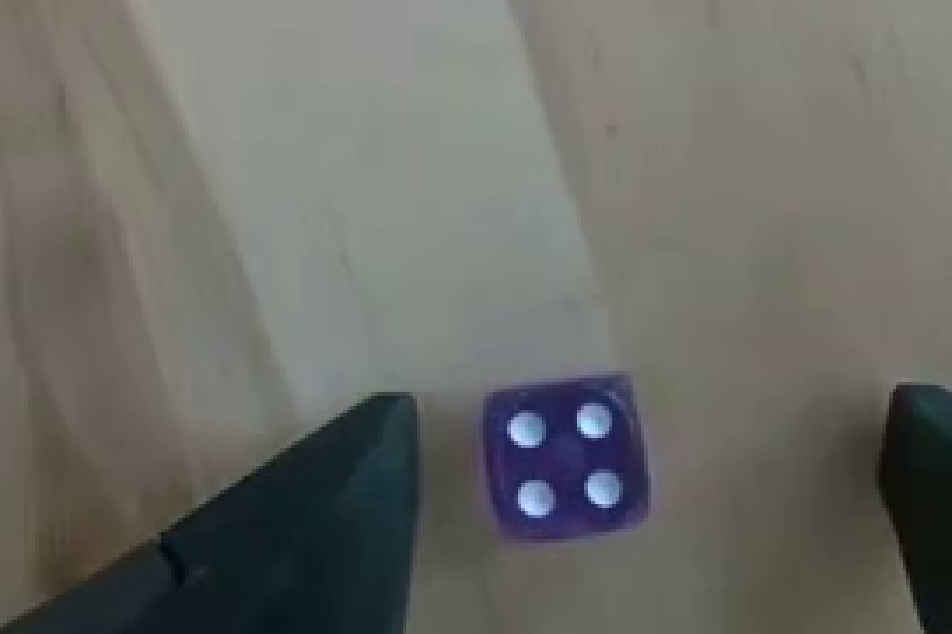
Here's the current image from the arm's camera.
From where this photo was taken, how far away is the tiny purple die at (x=568, y=460)?

Roughly 10 cm.

